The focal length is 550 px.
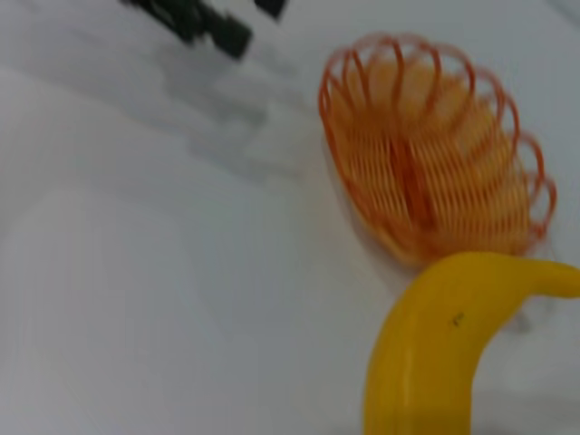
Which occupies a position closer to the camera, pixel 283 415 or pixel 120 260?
pixel 283 415

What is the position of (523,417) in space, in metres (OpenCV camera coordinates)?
(0.110, 0.096, 0.267)

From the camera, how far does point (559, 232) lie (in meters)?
0.343

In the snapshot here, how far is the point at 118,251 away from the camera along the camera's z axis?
0.305 meters

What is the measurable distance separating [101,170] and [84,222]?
40mm

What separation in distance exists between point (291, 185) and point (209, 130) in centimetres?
7.1

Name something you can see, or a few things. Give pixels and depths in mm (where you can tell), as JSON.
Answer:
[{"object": "banana", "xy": [444, 344]}, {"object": "basket", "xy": [433, 162], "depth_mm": 362}]

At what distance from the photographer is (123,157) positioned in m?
0.349

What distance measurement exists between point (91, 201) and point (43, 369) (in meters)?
0.104

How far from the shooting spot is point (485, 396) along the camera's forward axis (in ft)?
0.893

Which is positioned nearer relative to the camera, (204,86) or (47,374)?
(47,374)

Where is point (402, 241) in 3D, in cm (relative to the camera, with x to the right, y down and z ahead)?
(5.6, 1.2, 28.8)

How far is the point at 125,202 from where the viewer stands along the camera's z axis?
0.327 metres

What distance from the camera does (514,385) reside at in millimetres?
277

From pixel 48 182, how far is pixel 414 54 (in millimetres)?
253

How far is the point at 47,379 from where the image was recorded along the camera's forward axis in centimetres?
25.8

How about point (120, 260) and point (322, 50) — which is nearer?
point (120, 260)

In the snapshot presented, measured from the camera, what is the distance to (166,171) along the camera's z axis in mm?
345
